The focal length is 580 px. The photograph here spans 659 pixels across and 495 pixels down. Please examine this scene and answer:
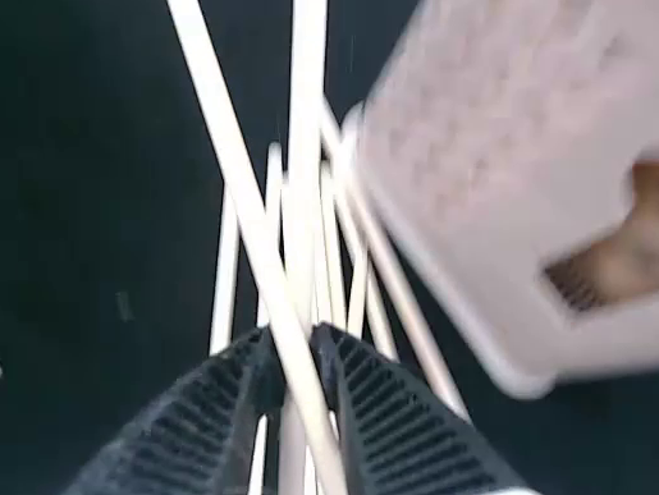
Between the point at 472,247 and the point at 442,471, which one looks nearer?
the point at 442,471

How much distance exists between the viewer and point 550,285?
0.192 m

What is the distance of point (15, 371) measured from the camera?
0.190 m

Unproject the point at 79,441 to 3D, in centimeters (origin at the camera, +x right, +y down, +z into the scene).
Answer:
(-8.0, 6.3, 18.8)

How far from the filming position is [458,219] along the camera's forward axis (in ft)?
0.686

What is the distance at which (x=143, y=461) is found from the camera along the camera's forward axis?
0.289 feet

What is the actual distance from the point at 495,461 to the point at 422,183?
0.138 m

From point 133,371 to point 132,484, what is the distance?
12.1cm

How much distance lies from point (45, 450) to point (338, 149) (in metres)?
0.153

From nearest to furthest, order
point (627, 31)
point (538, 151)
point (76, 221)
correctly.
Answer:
point (627, 31) → point (538, 151) → point (76, 221)

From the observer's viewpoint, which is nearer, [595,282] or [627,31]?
[627,31]

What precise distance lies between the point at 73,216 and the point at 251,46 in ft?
0.330

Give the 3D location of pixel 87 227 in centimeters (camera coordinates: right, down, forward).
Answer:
(-8.6, -0.7, 20.8)

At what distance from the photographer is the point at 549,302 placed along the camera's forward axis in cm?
19.4

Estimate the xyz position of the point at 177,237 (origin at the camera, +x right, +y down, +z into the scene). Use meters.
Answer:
(-0.056, -0.004, 0.215)

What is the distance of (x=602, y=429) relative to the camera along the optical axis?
9.47 inches

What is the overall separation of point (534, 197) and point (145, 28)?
0.543 feet

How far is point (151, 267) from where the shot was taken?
210 millimetres

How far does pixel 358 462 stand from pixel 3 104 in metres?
0.194

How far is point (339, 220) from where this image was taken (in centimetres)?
23.7

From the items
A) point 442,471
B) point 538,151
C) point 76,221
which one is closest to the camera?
point 442,471

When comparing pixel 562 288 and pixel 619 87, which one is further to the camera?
pixel 562 288

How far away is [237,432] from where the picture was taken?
0.324 feet
